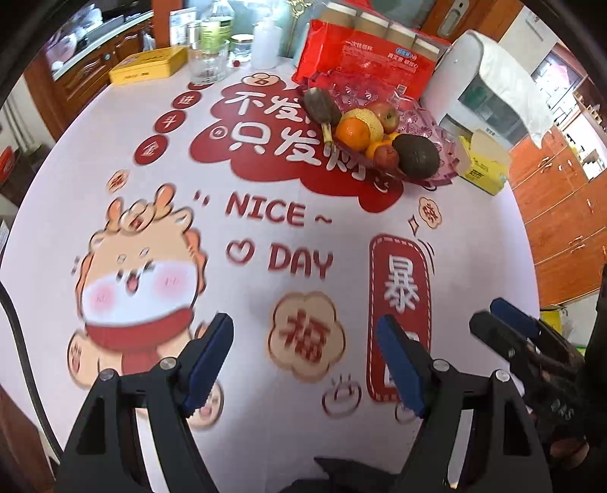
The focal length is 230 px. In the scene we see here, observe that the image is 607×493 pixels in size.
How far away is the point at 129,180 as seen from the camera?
9.45 inches

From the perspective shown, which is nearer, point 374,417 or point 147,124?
point 374,417

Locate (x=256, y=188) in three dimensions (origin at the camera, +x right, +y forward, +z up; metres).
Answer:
(-0.056, 0.273, 0.084)

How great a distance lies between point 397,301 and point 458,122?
42.1cm

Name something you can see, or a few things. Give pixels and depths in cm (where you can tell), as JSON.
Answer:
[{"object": "yellow tin", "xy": [150, 66]}, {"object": "printed pink cloth", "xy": [265, 235], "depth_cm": 25.4}, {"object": "white appliance", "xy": [489, 83]}, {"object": "pink glass fruit bowl", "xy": [440, 140]}, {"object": "yellow fruit", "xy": [366, 119], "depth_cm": 26.2}, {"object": "red cup pack", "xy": [364, 57]}]

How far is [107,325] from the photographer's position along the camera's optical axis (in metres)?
0.18

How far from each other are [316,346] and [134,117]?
0.46 m

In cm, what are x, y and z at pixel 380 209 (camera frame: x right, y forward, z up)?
(10.7, 30.3, 6.5)

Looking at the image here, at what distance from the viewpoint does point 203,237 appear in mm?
239

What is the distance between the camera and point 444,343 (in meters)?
0.26

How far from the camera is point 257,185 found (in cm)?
27.5

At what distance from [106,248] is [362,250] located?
0.31m

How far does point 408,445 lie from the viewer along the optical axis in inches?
7.86

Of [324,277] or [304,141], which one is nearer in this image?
[324,277]

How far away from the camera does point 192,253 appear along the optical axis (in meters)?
0.23

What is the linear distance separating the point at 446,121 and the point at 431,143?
0.27 m

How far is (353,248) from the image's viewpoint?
272mm
